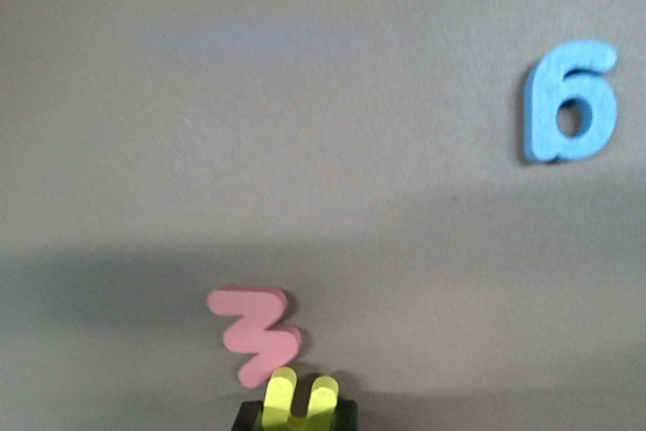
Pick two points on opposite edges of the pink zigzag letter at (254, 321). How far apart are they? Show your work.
Physical span ≈ 3.0 cm
Edges: (241, 288), (275, 369)
Span in pixels = √((275 − 241)² + (369 − 288)²) = 88 px
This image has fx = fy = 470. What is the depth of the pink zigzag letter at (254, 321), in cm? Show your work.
Depth = focal length × physical span ÷ span in pixels = 470 × 3.0 ÷ 88 = 16.0 cm
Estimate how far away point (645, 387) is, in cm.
15.1
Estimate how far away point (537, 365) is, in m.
0.155
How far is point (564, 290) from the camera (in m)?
0.150
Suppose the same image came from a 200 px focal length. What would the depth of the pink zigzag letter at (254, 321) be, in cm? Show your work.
Depth = focal length × physical span ÷ span in pixels = 200 × 3.0 ÷ 88 = 6.8 cm
